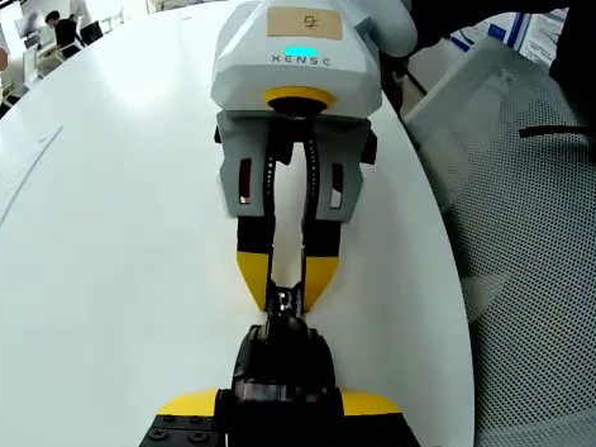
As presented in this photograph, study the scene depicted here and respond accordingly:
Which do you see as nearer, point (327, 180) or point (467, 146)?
point (327, 180)

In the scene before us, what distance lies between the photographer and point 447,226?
0.26 metres

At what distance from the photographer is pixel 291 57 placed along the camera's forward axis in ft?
0.24

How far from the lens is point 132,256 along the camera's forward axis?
20.3 cm

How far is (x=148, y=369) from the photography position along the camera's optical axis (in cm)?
15.1

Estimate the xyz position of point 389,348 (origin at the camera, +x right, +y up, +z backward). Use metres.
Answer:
(0.067, -0.089, -0.170)

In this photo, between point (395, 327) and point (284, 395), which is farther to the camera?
point (395, 327)

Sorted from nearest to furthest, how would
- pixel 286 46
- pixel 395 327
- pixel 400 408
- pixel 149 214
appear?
1. pixel 286 46
2. pixel 400 408
3. pixel 395 327
4. pixel 149 214

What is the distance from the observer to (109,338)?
0.525 feet

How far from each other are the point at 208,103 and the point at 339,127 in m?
0.28

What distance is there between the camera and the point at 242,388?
8.6 centimetres

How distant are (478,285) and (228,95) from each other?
0.25m

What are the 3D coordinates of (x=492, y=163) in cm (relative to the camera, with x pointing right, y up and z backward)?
(19.9, 6.9, -21.8)

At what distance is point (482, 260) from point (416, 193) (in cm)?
9.6

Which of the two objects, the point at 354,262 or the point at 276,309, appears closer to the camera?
the point at 276,309

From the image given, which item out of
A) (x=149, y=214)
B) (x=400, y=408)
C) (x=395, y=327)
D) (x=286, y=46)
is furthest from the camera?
(x=149, y=214)

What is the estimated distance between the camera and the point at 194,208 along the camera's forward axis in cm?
23.3

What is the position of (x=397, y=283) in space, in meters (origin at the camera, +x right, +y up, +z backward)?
(0.080, -0.046, -0.200)

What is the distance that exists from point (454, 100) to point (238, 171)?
0.28 meters

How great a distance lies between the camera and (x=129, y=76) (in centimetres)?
45.1

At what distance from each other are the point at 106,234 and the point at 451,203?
359 millimetres

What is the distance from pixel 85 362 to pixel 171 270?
0.376 ft

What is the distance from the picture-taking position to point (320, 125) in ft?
0.47
